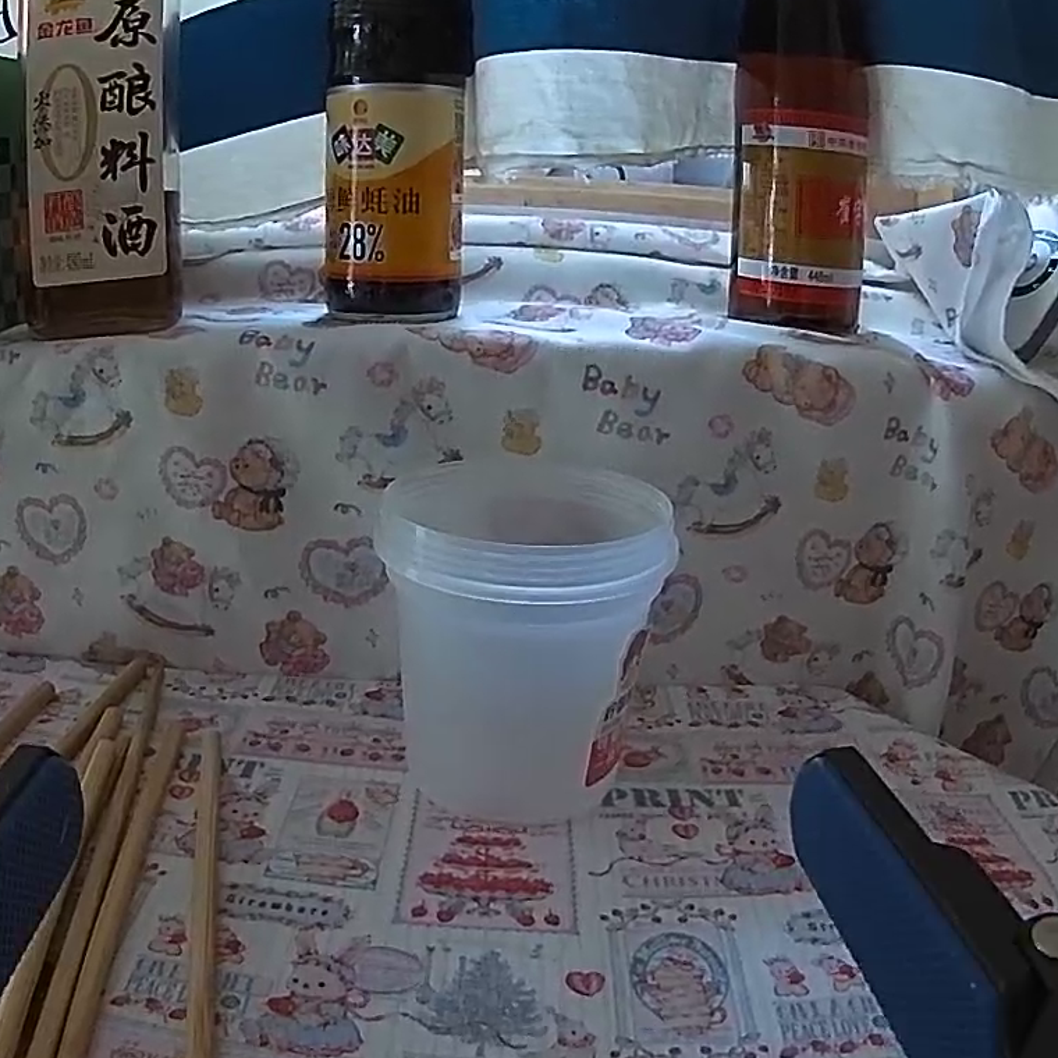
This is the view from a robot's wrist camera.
which way does the red-capped bottle need to move to get to the translucent plastic cup? left or right?
Answer:
Left
In the image, to move the red-capped bottle to the translucent plastic cup, is the direction down or up?
Answer:
Down
Is the translucent plastic cup thinner than 50 millimetres in width?
Answer:
Nope
